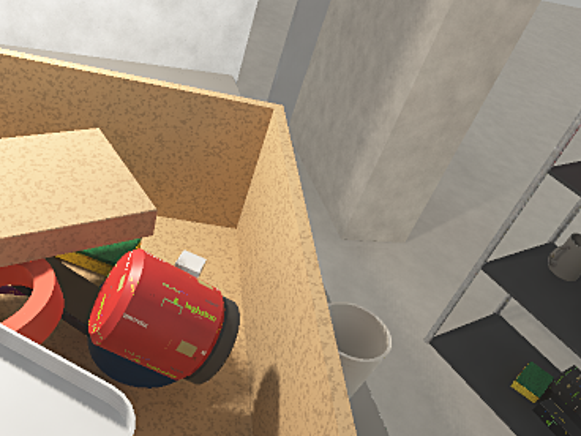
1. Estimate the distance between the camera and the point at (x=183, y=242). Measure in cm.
70.7 centimeters.
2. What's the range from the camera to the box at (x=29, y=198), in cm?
46.7 centimeters.
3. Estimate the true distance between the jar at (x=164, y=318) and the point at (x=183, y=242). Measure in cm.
29.0 centimeters.
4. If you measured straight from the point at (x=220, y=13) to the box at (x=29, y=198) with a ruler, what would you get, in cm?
66.4 centimeters.
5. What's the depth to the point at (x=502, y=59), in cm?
172.9 centimeters.
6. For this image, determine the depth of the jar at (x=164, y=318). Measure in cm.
42.3 centimeters.
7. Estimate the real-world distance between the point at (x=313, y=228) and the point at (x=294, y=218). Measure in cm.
149.1 centimeters.
